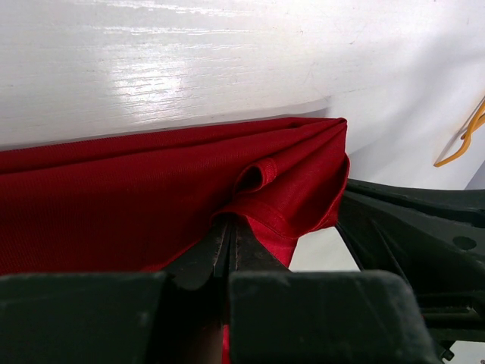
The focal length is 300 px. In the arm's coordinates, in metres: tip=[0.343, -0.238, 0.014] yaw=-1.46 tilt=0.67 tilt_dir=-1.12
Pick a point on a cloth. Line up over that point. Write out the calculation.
Cloth: at (118, 204)
Where the gripper would land: (227, 213)
Error right in the image: about -0.049 m
Error up in the image: about 0.041 m
Image right, in the arm's axes = (cos(yaw), sin(yaw)) = (cos(-1.46), sin(-1.46)) = (0.111, -0.994)
Image up, in the arm's axes = (-sin(yaw), cos(yaw)) = (0.994, 0.111)
Move = error right * image right + error up * image up = -0.049 * (0.111, -0.994) + 0.041 * (0.994, 0.111) = (0.035, 0.053) m
Goal = tip + move = (0.343, -0.238) + (0.035, 0.053) = (0.378, -0.185) m
Length of the move = sqrt(0.035^2 + 0.053^2) = 0.064 m
Lined up to begin with (within 0.02 m)? 0.064 >= 0.02, so no
